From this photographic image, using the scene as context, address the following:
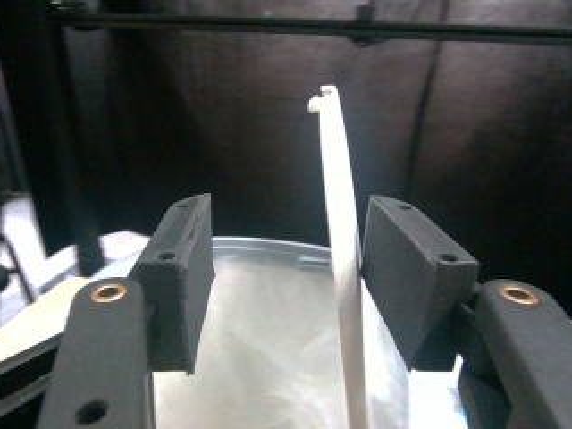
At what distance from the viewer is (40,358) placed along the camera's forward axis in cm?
6.3

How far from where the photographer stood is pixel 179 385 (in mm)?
339

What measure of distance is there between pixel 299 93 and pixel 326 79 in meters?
0.091

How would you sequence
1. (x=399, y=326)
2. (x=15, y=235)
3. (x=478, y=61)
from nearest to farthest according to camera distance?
(x=399, y=326) → (x=478, y=61) → (x=15, y=235)

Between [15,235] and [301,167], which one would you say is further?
[15,235]

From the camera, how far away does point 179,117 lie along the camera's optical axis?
4.386ft

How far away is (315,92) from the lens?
3.940 ft

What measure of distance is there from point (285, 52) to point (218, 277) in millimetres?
1027

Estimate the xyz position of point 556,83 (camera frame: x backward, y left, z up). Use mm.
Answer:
(-1055, -694, 339)

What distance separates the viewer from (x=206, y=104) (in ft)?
4.253

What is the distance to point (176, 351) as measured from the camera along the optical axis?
81 mm

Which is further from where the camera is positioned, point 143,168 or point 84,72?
point 143,168

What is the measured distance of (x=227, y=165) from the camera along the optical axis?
53.48 inches

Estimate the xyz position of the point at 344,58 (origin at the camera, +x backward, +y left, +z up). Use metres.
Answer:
(-1.146, -0.167, 0.457)

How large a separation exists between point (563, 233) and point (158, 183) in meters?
1.337

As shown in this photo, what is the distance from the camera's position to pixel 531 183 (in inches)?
45.69

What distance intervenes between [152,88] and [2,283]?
2.561 feet

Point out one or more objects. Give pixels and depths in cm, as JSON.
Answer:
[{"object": "plastic liner", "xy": [269, 358], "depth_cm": 34.0}]
